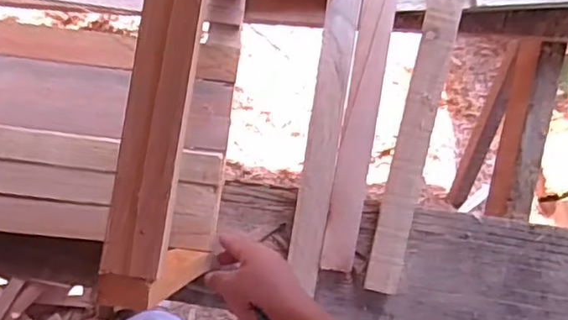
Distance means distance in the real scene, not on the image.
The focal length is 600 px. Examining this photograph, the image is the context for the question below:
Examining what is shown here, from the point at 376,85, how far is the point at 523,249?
260mm

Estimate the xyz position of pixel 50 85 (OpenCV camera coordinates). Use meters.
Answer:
(-0.256, -0.079, 0.676)

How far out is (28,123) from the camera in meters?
0.669

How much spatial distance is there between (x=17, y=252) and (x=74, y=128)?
15.8 centimetres

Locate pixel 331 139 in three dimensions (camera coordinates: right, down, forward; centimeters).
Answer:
(5.5, -2.2, 69.3)

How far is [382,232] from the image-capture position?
68.8 centimetres

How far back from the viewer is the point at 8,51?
67.5 cm

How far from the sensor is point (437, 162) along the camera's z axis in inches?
47.49

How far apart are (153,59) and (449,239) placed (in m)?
0.437

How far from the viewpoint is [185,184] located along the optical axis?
2.188 feet

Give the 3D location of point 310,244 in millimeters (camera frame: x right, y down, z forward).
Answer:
(30, 99, 683)

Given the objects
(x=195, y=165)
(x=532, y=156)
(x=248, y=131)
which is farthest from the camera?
(x=248, y=131)

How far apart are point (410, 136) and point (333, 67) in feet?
0.385

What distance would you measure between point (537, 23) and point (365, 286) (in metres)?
0.375

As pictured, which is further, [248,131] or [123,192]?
[248,131]

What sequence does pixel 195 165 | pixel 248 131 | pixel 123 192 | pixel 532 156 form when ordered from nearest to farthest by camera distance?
1. pixel 123 192
2. pixel 195 165
3. pixel 532 156
4. pixel 248 131

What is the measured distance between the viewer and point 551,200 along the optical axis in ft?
3.971

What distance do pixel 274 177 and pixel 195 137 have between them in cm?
53.0

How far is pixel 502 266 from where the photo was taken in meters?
0.692

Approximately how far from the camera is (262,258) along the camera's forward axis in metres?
0.580

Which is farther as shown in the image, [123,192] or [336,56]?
[336,56]

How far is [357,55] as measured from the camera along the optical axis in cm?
69.8
